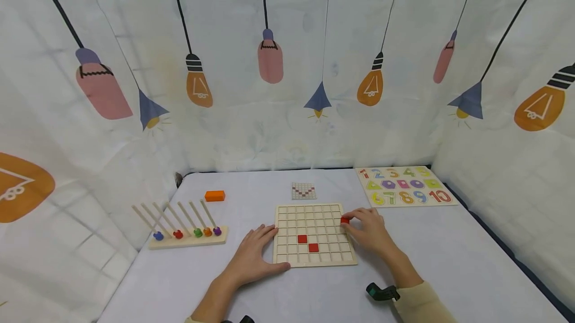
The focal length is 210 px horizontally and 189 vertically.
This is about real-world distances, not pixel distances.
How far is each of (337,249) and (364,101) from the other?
515mm

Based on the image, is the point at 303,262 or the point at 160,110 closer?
the point at 303,262

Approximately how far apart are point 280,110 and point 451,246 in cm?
69.9

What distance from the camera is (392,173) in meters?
0.858

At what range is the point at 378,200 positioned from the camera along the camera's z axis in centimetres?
73.2

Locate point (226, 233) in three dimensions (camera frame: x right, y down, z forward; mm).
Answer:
(-205, 234, 611)

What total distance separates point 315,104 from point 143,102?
20.16 inches

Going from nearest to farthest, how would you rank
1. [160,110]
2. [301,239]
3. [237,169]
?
[301,239]
[160,110]
[237,169]

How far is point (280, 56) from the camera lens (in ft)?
1.989

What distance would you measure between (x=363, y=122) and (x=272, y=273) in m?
0.637

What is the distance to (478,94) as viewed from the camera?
66.2 cm

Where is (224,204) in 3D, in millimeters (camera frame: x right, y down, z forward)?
(-250, 165, 725)

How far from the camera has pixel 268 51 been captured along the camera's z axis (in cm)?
59.8

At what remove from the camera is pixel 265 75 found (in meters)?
0.643

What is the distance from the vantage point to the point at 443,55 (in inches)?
24.13

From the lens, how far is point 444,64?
63.9 centimetres

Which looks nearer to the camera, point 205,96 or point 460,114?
point 205,96

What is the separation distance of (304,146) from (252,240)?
17.03 inches

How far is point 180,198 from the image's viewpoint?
72.5 centimetres

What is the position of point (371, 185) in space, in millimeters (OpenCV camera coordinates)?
(289, 100, 791)

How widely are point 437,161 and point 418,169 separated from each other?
0.103m

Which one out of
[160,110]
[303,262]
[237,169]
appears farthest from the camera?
[237,169]

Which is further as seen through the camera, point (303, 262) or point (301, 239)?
point (301, 239)
